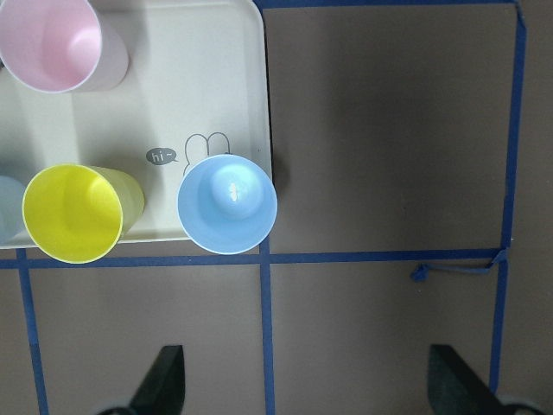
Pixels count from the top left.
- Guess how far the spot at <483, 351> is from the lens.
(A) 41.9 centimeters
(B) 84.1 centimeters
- A
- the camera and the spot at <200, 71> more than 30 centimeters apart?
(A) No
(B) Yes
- B
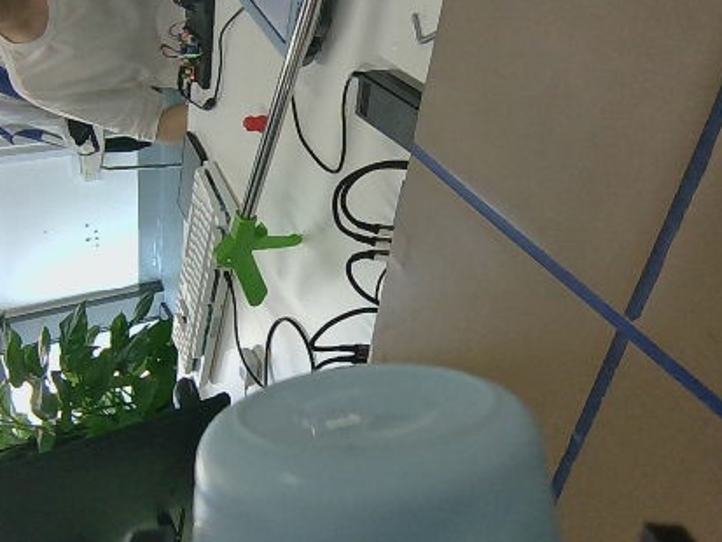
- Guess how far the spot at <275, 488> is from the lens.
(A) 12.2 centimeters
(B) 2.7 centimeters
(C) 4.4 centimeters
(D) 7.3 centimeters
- A
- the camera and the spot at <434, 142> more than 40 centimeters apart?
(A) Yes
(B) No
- A
